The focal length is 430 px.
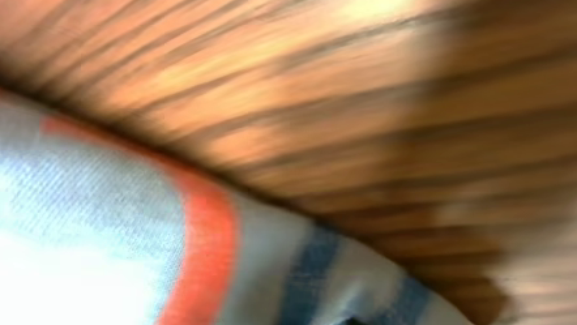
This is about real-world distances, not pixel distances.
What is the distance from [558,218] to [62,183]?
0.089 m

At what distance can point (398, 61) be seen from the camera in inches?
2.57

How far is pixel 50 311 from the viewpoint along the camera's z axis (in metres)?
0.088

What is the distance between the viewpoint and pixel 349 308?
0.081m

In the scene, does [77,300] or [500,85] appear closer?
[500,85]

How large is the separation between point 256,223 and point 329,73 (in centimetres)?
3.3

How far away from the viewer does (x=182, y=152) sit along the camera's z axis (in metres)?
0.089

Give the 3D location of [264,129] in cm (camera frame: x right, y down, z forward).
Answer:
(-0.4, -0.6, 7.9)

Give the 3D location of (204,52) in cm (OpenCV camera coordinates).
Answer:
(-1.4, -1.9, 7.6)

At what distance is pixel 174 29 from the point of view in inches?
2.97

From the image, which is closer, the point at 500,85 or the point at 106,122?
the point at 500,85

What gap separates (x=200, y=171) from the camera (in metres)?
0.089

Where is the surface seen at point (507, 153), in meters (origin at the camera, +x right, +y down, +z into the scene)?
(0.036, -0.002, 0.066)

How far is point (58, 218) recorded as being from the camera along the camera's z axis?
8.1 centimetres

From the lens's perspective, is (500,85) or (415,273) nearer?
(500,85)

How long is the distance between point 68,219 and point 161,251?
0.058 feet

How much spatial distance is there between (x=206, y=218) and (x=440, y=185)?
44 millimetres

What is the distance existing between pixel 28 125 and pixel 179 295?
0.142 ft

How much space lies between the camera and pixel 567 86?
5.9 centimetres

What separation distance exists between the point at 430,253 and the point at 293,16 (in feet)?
0.168

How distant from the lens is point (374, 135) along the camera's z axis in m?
0.073
